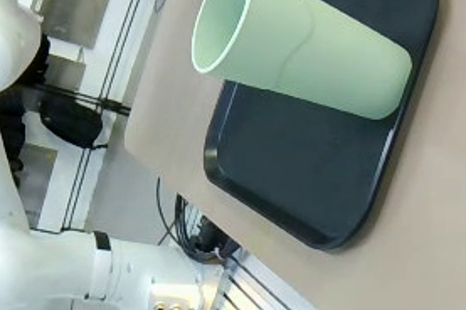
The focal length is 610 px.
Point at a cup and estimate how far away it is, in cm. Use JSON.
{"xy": [266, 36], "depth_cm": 39.1}
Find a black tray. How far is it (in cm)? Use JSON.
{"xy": [303, 162], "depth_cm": 57.9}
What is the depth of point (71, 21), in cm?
387.3
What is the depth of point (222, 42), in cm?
44.3
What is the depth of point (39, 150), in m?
4.017
